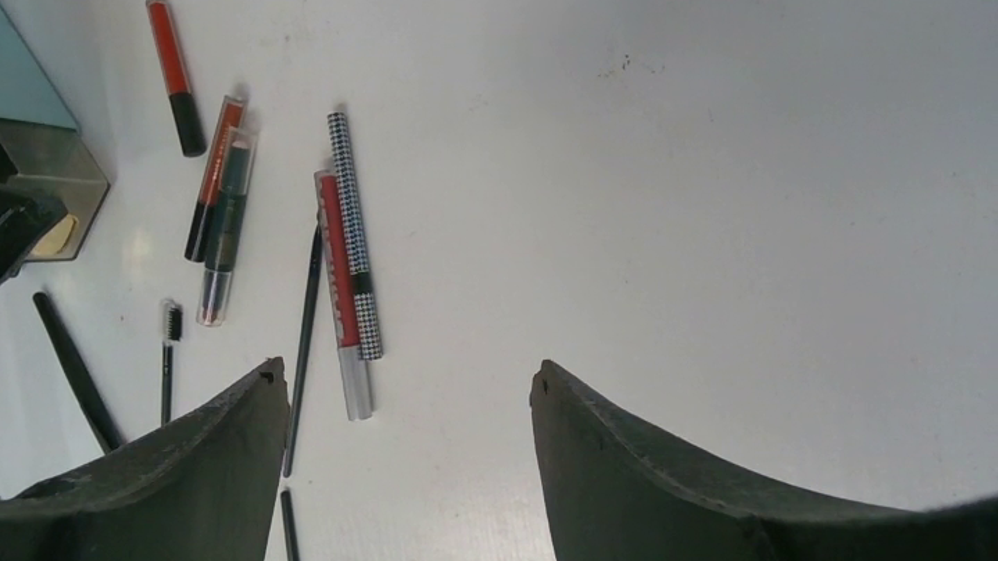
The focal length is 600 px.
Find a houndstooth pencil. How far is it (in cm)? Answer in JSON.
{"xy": [339, 128], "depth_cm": 31.0}
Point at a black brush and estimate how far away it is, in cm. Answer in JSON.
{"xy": [171, 311], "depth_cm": 40.4}
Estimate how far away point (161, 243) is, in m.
0.41
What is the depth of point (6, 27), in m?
0.47
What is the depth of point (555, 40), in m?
0.25
